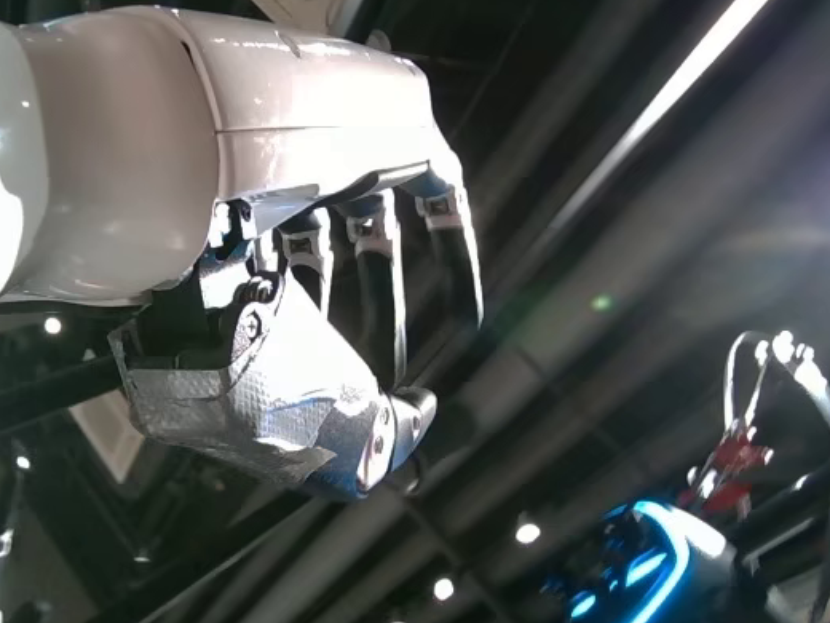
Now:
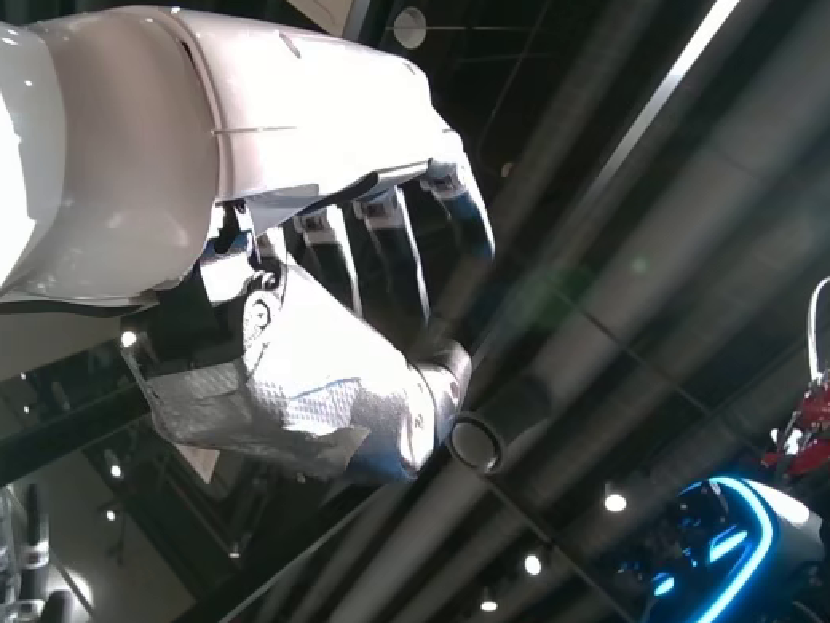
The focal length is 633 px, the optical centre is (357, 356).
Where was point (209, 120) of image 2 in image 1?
moved
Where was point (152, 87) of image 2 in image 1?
moved
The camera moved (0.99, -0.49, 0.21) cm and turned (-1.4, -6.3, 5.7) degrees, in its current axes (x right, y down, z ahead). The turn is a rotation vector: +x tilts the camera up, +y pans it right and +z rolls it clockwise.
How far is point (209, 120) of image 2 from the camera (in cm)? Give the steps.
Match in image 1: it moved, so can't triangulate
Estimated depth ≈ 10.0 cm
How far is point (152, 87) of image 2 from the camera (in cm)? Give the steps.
Match in image 1: it moved, so can't triangulate
Estimated depth ≈ 9.9 cm
